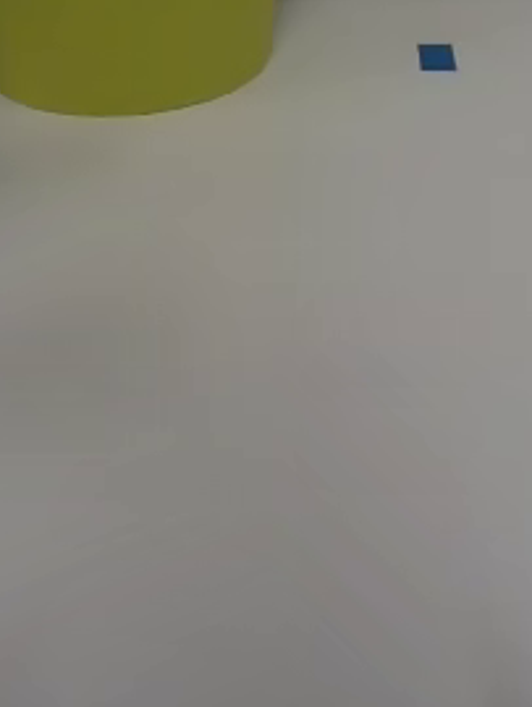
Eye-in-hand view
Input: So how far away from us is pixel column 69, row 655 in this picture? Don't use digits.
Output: twenty-six centimetres
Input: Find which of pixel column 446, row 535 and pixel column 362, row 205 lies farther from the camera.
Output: pixel column 362, row 205
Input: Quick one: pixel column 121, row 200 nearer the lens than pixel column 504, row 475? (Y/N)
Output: N
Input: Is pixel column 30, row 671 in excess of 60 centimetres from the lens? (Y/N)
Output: N
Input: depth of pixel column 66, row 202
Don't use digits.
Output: forty-three centimetres
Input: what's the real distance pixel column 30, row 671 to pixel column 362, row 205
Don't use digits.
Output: twenty-four centimetres
